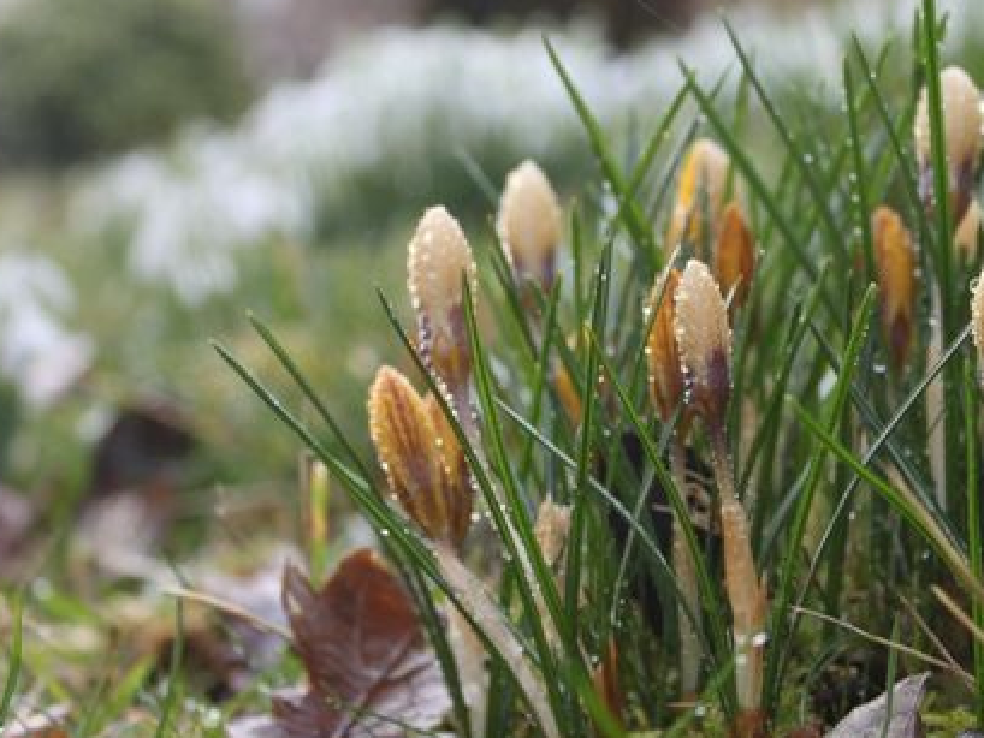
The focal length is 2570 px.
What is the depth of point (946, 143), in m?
0.416
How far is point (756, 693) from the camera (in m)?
0.393
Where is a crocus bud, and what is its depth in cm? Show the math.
Position in the image: (441, 296)
Endpoints: (434, 205), (451, 395)
Size in the image = sqrt((451 - 434)^2 + (395 - 205)^2) = 191 px
Real size: about 3.0 cm
Distance from the camera = focal length * real size / size in the image = 2570 * 3.0 / 191 = 40.4 cm
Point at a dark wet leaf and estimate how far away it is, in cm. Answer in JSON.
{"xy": [345, 686], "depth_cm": 45.9}
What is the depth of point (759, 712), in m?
0.386
